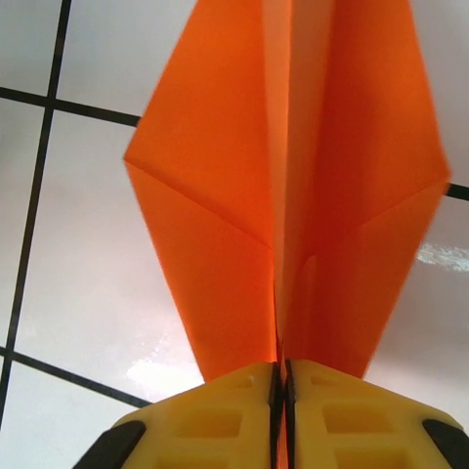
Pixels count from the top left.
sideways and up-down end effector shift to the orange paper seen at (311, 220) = 0.9 cm right and 2.8 cm up.
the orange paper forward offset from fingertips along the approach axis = 3.3 cm.
